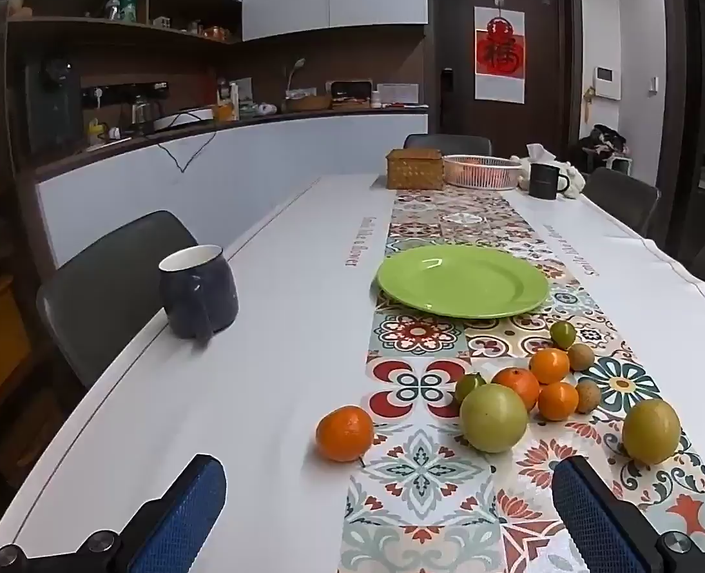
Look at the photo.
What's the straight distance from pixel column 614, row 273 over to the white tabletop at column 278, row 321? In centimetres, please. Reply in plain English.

Just about 52.2 cm.

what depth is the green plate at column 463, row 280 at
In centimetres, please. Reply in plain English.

I'd estimate 51.3 cm.

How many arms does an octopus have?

Eight

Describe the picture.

A long white table with a patterned runner holds assorted fruit, a green plate, mugs and baskets, with gripper fingers in the foreground and a kitchen counter behind.

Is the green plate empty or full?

Empty

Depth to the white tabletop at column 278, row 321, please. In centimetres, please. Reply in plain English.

Looks like 45.6 cm.

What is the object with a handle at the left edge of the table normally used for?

Holding drinks

